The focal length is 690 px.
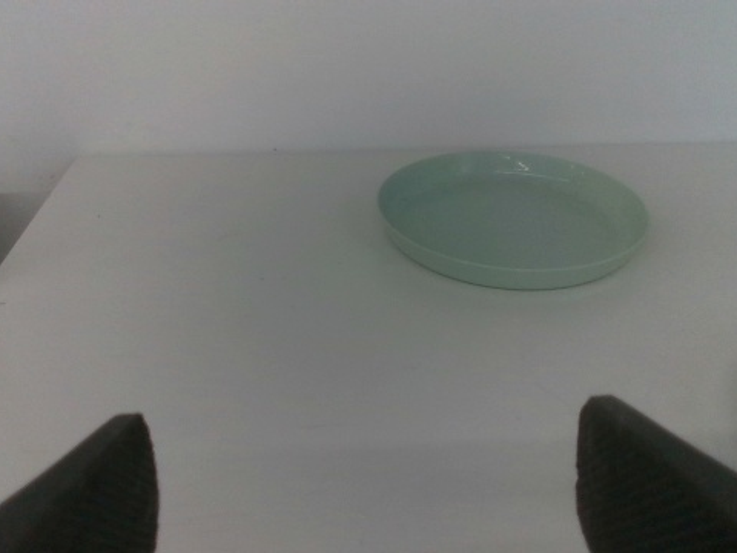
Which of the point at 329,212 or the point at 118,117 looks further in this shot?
the point at 118,117

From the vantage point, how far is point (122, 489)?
100mm

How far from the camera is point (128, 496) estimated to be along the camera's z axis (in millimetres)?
103

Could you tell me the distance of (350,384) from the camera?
1.180 feet

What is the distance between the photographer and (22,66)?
1.898ft

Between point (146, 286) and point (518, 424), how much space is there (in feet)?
0.81

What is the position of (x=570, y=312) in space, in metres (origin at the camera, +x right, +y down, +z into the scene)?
(0.120, 0.021, 0.415)

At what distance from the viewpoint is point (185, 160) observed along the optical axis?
0.62m

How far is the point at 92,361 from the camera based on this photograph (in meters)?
0.38

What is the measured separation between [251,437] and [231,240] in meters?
0.20

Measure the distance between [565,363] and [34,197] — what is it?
0.51m

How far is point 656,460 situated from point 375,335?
306mm

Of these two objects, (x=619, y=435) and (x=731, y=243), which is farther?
(x=731, y=243)

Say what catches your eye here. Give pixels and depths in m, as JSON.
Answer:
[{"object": "mint green bowl", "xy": [513, 215], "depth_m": 0.517}]

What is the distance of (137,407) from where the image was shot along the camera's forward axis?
346mm

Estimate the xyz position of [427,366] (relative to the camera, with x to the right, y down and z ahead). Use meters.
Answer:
(0.032, 0.048, 0.373)

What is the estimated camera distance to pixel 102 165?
1.992ft

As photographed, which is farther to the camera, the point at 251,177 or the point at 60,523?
the point at 251,177
